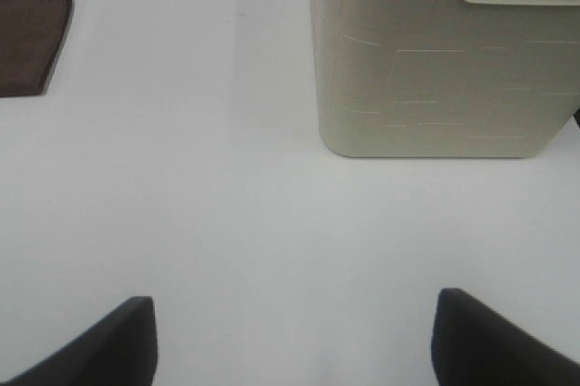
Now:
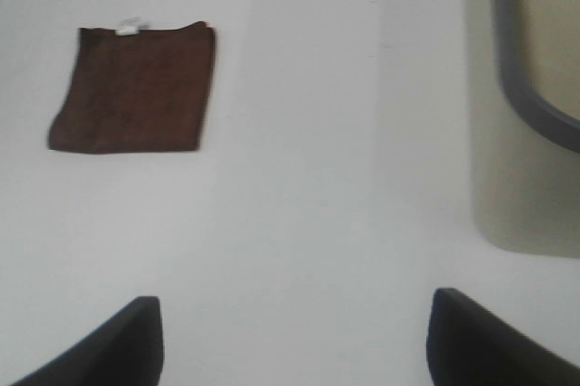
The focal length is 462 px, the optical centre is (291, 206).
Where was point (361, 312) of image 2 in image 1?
[220, 220]
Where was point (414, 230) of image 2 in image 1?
[269, 150]
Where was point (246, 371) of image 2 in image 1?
[92, 287]
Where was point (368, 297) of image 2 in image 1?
[226, 207]
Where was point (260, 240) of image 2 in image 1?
[113, 167]
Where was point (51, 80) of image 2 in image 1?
out of view
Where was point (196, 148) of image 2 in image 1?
[43, 93]
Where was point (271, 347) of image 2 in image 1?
[123, 261]
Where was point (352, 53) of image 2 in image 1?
[207, 20]
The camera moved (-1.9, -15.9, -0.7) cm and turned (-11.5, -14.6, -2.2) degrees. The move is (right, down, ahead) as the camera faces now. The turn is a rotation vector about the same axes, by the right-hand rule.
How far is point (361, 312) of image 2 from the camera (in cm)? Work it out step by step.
In image 1: (220, 220)
Lens distortion: small
Corrected for the turn = (220, 220) rotated by (11.5, 14.6, 2.2) degrees = (340, 126)
Shift in y = 126 - 312 = -186 px
Pixels from centre = 126 - 206 = -80 px
Depth = (focal length · move down - pixels from centre · move ahead) / shift = (462 · (-15.9) - (-80) · (-0.7)) / (-186) = (-7345.8 - 56) / (-186) = -7401.8 / (-186) = 39.8 cm
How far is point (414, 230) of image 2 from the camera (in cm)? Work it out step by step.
In image 1: (269, 150)
Lens distortion: small
Corrected for the turn = (269, 150) rotated by (11.5, 14.6, 2.2) degrees = (395, 51)
Shift in y = 51 - 230 = -179 px
Pixels from centre = 51 - 206 = -155 px
Depth = (focal length · move down - pixels from centre · move ahead) / shift = (462 · (-15.9) - (-155) · (-0.7)) / (-179) = (-7345.8 - 108.5) / (-179) = -7454.3 / (-179) = 41.6 cm
